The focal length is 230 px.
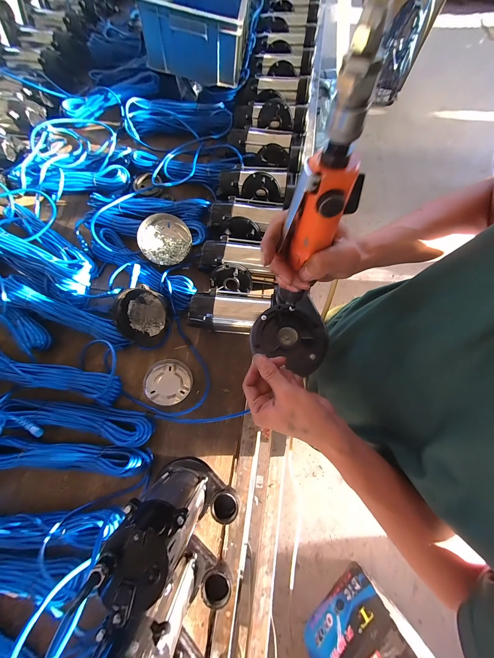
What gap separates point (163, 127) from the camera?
2.643ft

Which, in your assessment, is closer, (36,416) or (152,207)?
(36,416)

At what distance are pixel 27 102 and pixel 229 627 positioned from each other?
5.190 feet

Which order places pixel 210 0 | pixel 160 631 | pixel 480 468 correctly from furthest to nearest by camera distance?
1. pixel 210 0
2. pixel 160 631
3. pixel 480 468

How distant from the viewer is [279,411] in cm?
27.1

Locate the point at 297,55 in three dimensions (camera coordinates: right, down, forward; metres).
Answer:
(0.181, -0.986, 0.834)

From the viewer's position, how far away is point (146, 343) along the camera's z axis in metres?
0.580

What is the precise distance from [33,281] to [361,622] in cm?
164.2

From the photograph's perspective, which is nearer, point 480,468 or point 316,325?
point 480,468

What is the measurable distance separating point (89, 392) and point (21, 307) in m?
0.311

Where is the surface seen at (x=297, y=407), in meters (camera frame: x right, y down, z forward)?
(0.058, 0.090, 0.264)

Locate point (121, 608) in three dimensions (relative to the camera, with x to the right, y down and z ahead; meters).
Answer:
(-0.137, 0.306, 0.253)

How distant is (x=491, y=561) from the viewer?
184 mm

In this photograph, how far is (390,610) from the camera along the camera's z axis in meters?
0.909

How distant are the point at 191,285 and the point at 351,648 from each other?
142.9 cm

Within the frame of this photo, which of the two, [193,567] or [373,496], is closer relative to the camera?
[373,496]

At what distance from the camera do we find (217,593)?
44.4 centimetres

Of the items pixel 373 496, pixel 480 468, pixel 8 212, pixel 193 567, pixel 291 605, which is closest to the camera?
pixel 480 468

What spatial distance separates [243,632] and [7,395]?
3.417 feet

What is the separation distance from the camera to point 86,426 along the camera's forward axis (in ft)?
1.724

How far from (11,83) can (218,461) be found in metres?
1.368

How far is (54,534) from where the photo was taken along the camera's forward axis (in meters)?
0.457

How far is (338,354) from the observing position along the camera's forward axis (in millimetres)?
366
